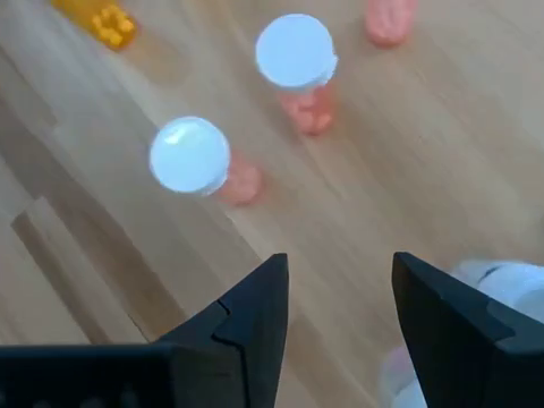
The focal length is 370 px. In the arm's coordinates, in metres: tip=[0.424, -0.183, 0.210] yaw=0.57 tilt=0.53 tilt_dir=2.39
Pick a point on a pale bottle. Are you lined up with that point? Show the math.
Pale bottle: at (526, 297)
Going straight down, the gripper lands at: (354, 265)
Gap right in the image ≈ 0.053 m
Gap up in the image ≈ -0.009 m
Image right, in the arm's axes = (cos(yaw), sin(yaw)) = (cos(0.57), sin(0.57)) = (0.842, 0.540)
Image up, in the arm's axes = (-sin(yaw), cos(yaw)) = (-0.540, 0.842)
Move = gap right × image right + gap up × image up = 0.053 × (0.842, 0.540) + (-0.009) × (-0.540, 0.842) = (0.049, 0.021) m
New position = tip + move = (0.424, -0.183) + (0.049, 0.021) = (0.473, -0.162) m
Distance to move = √(0.049² + 0.021²) = 0.053 m
Lined up (within 0.02 m)? 0.053 ≥ 0.02, so no
